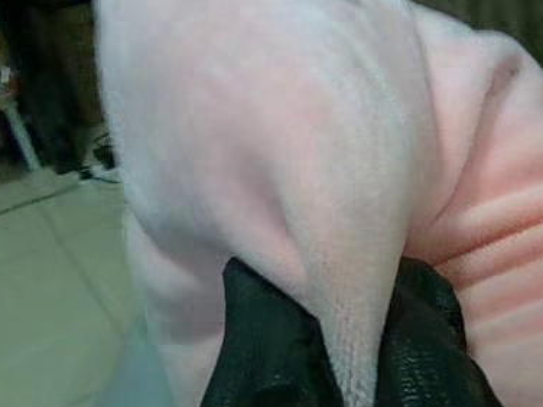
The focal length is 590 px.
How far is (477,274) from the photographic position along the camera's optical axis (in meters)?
0.103

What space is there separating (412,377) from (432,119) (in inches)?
2.20

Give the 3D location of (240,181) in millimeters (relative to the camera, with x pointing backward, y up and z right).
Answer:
(-82, 3, -4)

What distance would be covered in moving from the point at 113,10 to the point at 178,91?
4.2 cm

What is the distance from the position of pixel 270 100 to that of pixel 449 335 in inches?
1.57

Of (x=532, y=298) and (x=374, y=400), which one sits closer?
(x=374, y=400)

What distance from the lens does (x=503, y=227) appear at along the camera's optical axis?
10.5 centimetres

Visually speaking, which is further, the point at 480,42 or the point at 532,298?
the point at 480,42

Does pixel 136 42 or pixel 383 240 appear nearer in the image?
pixel 383 240

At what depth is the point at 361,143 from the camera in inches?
2.98

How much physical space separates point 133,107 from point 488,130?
70 millimetres

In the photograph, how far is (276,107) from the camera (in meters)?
0.081

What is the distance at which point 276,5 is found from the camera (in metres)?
0.097

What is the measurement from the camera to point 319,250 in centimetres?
6.8

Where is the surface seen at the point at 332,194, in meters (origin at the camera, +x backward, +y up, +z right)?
(-0.071, 0.001, 0.007)

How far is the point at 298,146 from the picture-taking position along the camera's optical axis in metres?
0.075

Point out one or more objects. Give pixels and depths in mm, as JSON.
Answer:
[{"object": "pink pillow", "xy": [402, 171], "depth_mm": 78}]

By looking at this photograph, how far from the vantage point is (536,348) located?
86mm
